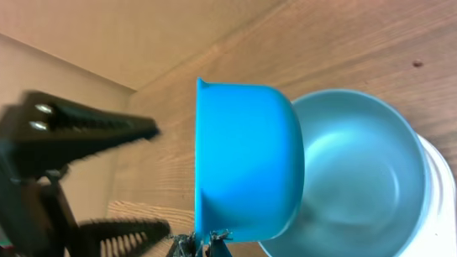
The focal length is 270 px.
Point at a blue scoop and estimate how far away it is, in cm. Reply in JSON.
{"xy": [249, 138], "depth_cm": 10.0}
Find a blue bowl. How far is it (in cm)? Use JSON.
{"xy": [352, 230], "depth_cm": 26.2}
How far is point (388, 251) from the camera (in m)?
0.209
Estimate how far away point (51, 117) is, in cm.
15.5
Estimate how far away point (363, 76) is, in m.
0.328
